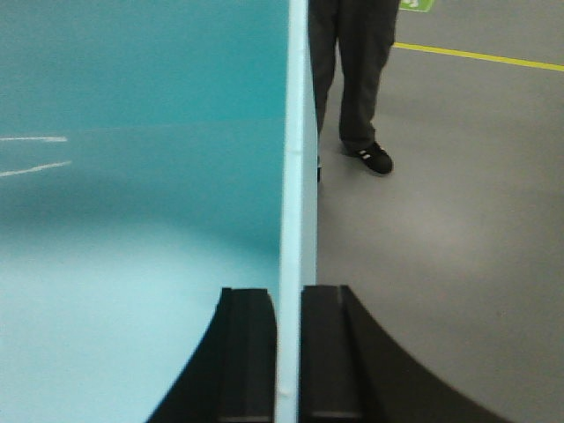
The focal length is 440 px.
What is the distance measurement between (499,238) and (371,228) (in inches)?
17.01

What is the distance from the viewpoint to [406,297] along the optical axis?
136.6 cm

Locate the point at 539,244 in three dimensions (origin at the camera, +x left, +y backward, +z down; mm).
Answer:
(-882, -1488, 158)

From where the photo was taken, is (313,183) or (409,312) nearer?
(313,183)

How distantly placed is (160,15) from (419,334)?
125.6 centimetres

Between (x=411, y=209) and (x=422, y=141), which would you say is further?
(x=422, y=141)

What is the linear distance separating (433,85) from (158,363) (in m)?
2.12

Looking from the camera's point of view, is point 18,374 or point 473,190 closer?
point 18,374

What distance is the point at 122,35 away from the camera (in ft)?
0.82

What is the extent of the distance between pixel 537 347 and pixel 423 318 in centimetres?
32.2

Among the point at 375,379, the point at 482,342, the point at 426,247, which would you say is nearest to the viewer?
the point at 375,379

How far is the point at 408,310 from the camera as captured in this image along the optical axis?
1.34 m

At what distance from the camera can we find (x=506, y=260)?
4.750 ft

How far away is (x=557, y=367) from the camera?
103.9 cm

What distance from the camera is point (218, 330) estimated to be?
0.315 feet

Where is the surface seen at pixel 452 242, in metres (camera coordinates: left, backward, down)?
(-0.589, -1.492, 0.153)

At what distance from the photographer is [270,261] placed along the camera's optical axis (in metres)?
0.25

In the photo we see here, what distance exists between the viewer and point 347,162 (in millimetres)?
1773

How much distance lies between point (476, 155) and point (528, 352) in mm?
808

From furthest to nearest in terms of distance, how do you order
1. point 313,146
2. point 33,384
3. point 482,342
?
point 482,342, point 33,384, point 313,146

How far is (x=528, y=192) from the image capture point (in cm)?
164.7

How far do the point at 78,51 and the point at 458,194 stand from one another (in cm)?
159.5

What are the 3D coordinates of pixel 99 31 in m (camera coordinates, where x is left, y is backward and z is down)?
(0.102, -0.248, -0.095)
